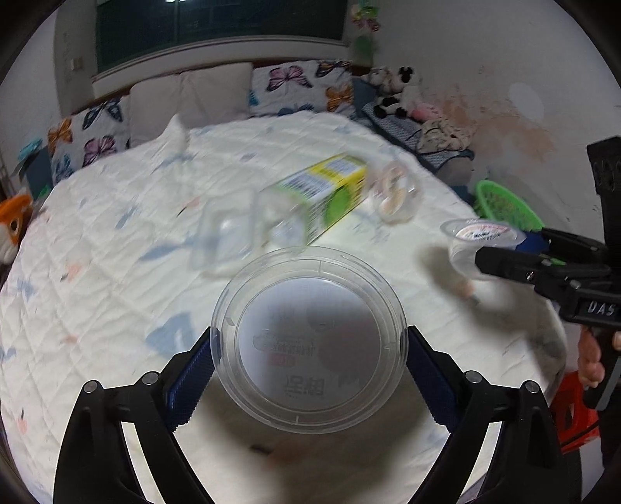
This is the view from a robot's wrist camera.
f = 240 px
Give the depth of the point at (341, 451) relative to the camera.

11.4 cm

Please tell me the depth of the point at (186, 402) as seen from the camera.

6.9 cm

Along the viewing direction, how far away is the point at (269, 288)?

11.9 cm

